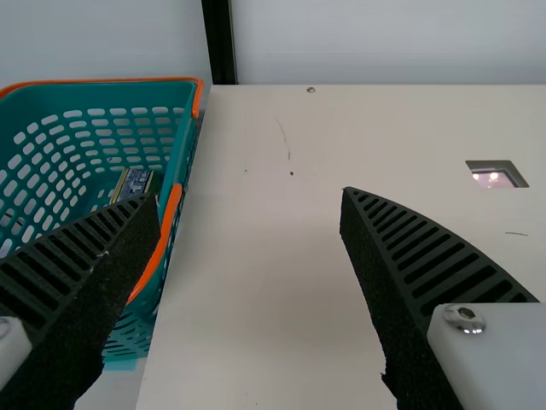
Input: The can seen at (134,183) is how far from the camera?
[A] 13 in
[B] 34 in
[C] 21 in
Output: [C]
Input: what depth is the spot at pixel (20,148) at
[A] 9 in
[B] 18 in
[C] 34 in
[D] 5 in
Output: [B]
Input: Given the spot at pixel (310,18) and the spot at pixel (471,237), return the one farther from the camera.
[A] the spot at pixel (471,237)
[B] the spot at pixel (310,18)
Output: [B]
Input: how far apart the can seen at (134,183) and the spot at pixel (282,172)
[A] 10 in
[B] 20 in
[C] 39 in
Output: [A]
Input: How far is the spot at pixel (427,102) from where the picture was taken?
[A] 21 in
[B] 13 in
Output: [A]
